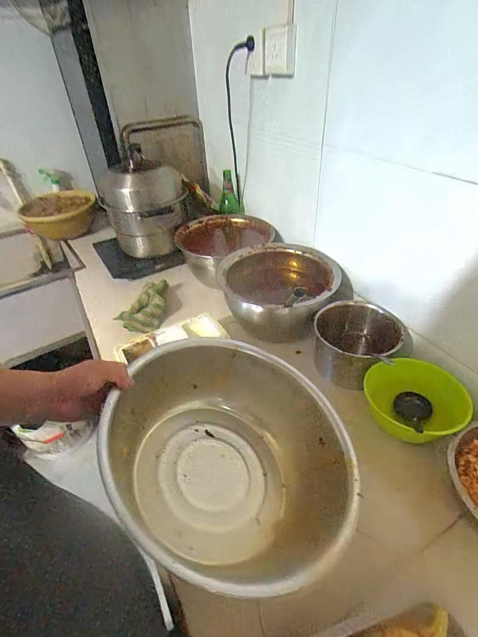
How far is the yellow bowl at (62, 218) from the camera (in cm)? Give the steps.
Edge pixels: (17, 212), (96, 203)
Physical size: about 32.8 cm
Size in the image = sqrt((96 - 17)^2 + (212 - 203)^2) = 80 px
Focal length: about 340 px
Distance from the camera = focal length * physical size / size in the image = 340 * 32.8 / 80 = 139.4 cm
